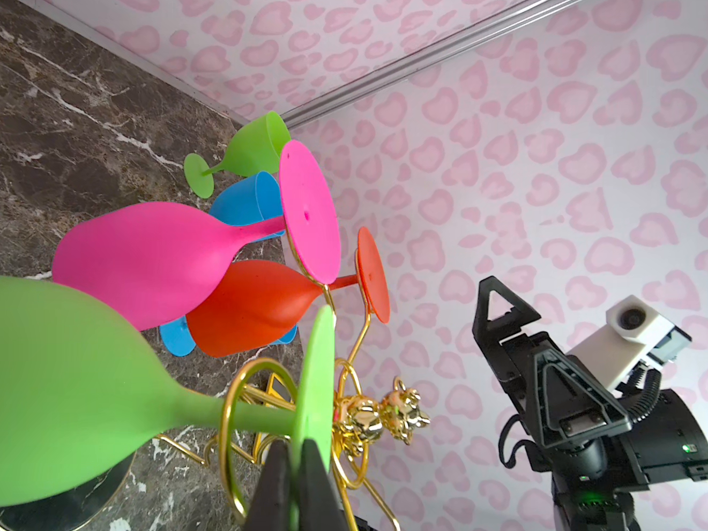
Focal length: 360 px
Find out if the point at (203,423) is farther than 20 cm from the camera
No.
Can you tell how far the point at (22,496) is from the camera?
10.2 cm.
How far apart, point to point, are the point at (302,60) and the point at (634,458)?
71.0 cm.
In this image, which is closer: the point at (634,458) or the point at (302,60)?
The point at (634,458).
